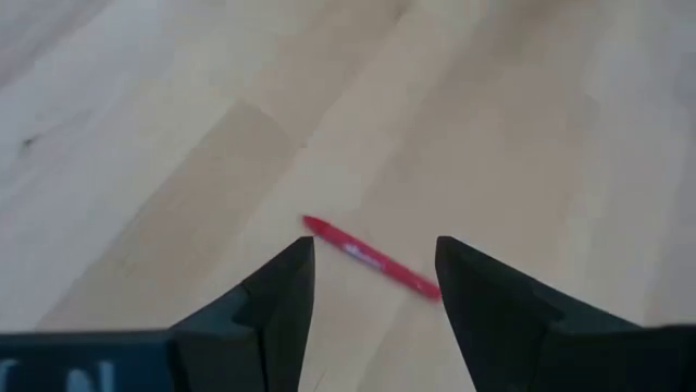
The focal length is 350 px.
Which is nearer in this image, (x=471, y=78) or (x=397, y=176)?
(x=397, y=176)

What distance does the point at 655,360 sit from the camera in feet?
0.129

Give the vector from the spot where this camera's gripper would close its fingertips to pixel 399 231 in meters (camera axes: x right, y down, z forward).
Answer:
(0.020, 0.003, 0.094)

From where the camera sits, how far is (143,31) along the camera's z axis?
0.682ft

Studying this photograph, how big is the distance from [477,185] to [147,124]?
0.647 ft

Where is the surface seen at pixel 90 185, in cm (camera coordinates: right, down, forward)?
(-13.2, -0.4, 18.0)

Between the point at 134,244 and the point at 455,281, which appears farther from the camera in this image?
the point at 134,244

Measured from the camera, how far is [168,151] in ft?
0.628

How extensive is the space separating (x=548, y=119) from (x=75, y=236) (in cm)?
29.4

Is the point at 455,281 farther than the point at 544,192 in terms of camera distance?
No

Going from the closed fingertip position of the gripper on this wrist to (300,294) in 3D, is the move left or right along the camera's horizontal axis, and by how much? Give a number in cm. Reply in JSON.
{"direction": "left", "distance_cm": 2.2}

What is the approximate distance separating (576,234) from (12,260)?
1.022 ft

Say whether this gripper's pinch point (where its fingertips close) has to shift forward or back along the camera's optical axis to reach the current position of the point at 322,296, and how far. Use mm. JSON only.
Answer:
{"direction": "forward", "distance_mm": 76}

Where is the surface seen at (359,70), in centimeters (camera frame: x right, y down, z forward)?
(0.8, -8.0, 22.7)

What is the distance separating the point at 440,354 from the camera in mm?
189

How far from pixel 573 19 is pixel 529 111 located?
10.2 cm

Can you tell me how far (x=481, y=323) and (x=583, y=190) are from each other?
0.204 m

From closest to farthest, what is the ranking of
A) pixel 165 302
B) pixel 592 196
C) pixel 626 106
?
pixel 165 302 → pixel 592 196 → pixel 626 106

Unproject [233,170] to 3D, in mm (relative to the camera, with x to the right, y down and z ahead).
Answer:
(-63, -13, 195)

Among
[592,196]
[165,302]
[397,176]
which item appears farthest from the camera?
[592,196]

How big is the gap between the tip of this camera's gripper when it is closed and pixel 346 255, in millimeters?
87

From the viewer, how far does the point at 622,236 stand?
0.229m

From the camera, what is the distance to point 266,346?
6.3 cm

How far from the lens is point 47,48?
0.195 metres

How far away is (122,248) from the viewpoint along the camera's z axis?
175mm

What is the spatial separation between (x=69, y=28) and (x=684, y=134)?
42.4 centimetres

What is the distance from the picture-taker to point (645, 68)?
275 millimetres
